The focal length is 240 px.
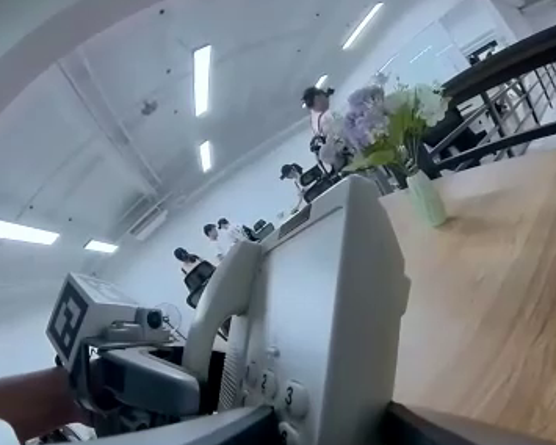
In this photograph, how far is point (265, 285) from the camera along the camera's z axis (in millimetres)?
123

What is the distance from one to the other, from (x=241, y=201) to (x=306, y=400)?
546.9 cm

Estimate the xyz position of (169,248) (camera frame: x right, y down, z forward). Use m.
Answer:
(-2.321, 0.472, 5.054)

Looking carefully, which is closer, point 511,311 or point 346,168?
point 511,311

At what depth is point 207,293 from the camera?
14.1 cm

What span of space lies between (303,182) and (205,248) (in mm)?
2994

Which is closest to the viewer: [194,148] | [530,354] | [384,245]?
[384,245]

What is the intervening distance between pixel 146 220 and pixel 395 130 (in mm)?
5614

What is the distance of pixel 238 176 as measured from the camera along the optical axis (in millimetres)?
5687

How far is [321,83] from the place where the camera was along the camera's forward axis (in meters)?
5.39

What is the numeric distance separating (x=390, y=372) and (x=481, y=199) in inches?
20.74

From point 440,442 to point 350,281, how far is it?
59 millimetres

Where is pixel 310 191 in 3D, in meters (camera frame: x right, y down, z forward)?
(0.379, -0.366, 2.841)

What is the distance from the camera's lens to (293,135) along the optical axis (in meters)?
6.16

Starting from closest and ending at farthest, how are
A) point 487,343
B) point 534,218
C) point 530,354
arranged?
1. point 530,354
2. point 487,343
3. point 534,218

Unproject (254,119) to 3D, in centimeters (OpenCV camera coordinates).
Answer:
(-55.8, -229.2, 544.4)

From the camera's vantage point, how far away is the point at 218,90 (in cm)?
403.6

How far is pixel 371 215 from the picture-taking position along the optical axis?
9.2cm

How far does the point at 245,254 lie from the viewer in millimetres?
143

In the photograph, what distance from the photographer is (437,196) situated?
43.4 cm

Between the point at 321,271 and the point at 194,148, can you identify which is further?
the point at 194,148

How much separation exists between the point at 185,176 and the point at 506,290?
5907 mm
